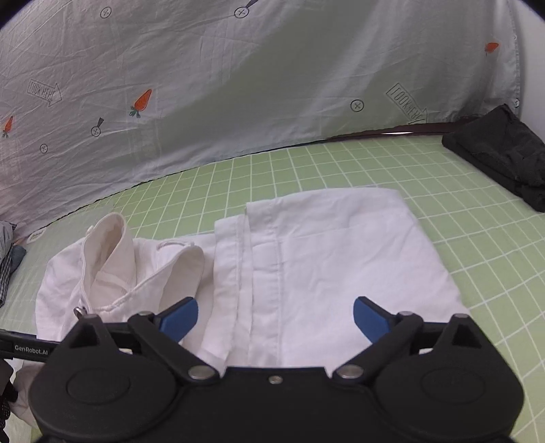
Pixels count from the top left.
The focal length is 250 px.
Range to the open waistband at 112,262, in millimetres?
213mm
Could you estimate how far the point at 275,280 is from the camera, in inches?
9.3in
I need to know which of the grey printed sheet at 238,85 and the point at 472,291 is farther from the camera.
the grey printed sheet at 238,85
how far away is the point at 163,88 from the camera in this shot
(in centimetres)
40.7cm
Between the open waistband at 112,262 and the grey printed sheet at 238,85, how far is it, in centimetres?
38.7cm
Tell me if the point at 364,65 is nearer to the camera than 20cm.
nope
